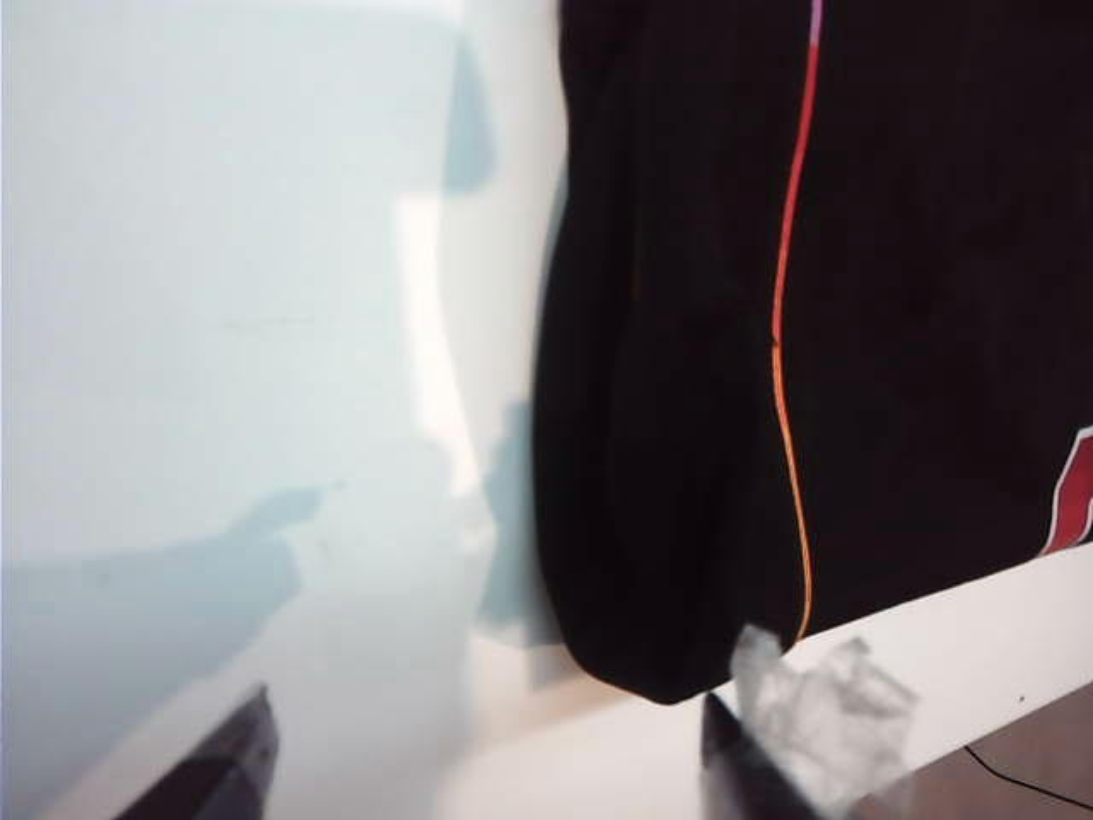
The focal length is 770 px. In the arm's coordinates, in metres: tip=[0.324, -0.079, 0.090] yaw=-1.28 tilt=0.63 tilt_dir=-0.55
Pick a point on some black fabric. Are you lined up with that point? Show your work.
Black fabric: pixel (900, 530)
Going straight down, the gripper lands at: (353, 570)
Offset right in the picture ≈ 0.158 m
Offset up in the picture ≈ -0.008 m (measured in the arm's xy plane; from this camera angle, the point appears above the landing spot)
Picture right, in the arm's axes = (cos(yaw), sin(yaw)) = (cos(-1.28), sin(-1.28)) = (0.287, -0.958)
Picture up, in the arm's axes = (-sin(yaw), cos(yaw)) = (0.958, 0.287)
Move = offset right · picture right + offset up · picture up = 0.158 · (0.287, -0.958) + (-0.008) · (0.958, 0.287) = (0.038, -0.154) m
Goal = tip + move = (0.324, -0.079) + (0.038, -0.154) = (0.362, -0.233) m
Distance to move = √(0.038² + (-0.154)²) = 0.159 m
Lined up (within 0.02 m)? 0.159 ≥ 0.02, so no
